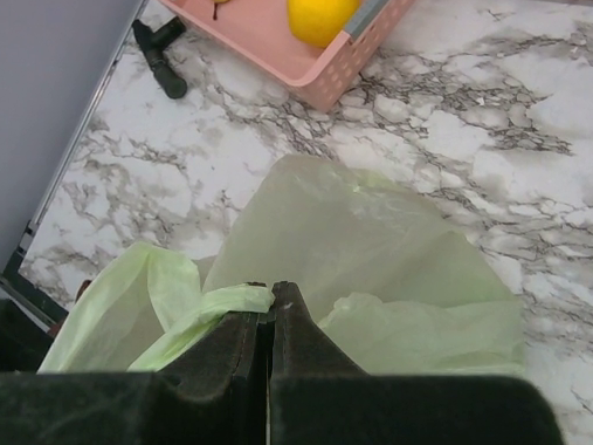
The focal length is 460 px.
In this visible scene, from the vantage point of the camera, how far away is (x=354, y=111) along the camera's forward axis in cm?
47.4

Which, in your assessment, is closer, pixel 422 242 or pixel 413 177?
pixel 422 242

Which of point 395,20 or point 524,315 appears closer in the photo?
point 524,315

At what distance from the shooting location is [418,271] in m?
0.384

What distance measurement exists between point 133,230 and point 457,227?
36.9 cm

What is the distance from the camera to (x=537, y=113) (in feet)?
1.338

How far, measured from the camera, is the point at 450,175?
425 mm

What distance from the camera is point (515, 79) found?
421 millimetres

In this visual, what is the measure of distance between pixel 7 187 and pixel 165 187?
25.5 centimetres

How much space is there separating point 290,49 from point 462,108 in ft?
0.653

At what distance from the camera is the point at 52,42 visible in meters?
0.602

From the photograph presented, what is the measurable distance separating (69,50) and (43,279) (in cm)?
31.1

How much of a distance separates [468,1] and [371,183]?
0.207 metres

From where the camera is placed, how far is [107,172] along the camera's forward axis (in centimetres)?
58.9

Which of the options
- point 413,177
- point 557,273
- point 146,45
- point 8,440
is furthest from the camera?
point 146,45

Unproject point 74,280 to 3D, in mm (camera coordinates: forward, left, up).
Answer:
(573, 281, -73)

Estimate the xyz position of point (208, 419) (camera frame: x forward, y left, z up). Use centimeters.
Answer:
(4.5, 0.9, -2.0)

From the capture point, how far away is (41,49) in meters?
0.594

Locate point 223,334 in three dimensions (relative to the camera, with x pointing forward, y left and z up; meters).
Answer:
(0.097, 0.015, -0.024)

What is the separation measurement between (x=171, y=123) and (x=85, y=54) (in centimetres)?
20.2

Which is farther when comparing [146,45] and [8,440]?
[146,45]

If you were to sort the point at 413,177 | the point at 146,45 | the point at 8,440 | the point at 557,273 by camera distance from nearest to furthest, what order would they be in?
the point at 8,440 → the point at 557,273 → the point at 413,177 → the point at 146,45

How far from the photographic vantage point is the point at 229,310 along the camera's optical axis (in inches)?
4.68
